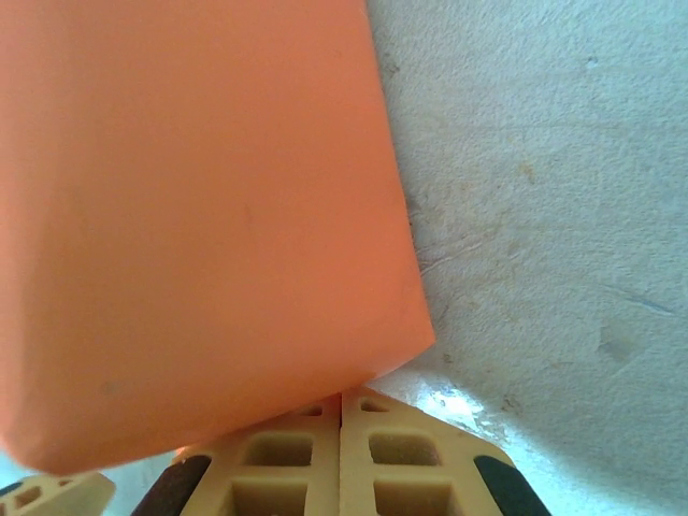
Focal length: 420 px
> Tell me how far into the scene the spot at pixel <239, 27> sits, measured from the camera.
~7.9 centimeters
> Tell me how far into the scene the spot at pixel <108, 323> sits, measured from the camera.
~6.4 centimeters
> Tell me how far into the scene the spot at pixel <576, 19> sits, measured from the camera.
~7.2 centimeters
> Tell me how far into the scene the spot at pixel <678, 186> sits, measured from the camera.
~6.9 centimeters
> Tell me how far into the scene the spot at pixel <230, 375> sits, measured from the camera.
~7.1 centimeters
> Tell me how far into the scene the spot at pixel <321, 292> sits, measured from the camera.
~8.1 centimeters
